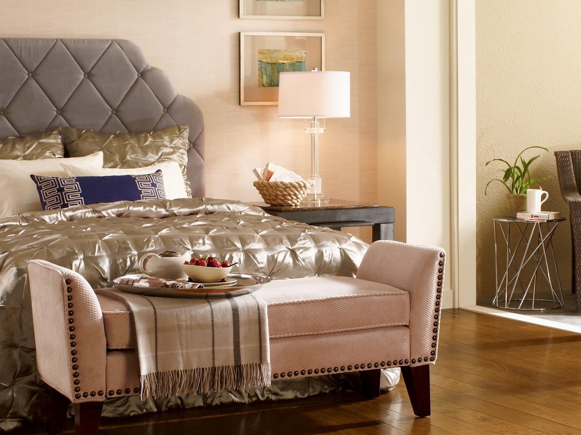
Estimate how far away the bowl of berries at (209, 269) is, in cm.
380.7
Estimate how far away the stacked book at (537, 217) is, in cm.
633.2
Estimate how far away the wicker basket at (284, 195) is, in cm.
577.0
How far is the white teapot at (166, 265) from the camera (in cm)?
386.7
